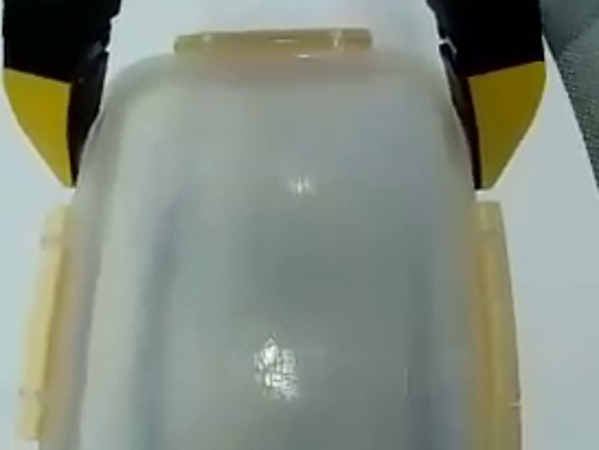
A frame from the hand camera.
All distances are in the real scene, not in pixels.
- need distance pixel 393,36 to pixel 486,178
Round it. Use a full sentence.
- The direct distance between pixel 393,36 and pixel 486,178 works out to 14 centimeters.
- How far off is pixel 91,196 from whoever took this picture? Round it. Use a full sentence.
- The estimated depth of pixel 91,196 from the camera is 14 centimeters.
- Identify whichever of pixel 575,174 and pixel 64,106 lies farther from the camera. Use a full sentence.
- From the camera's viewpoint, the farther of pixel 575,174 and pixel 64,106 is pixel 575,174.
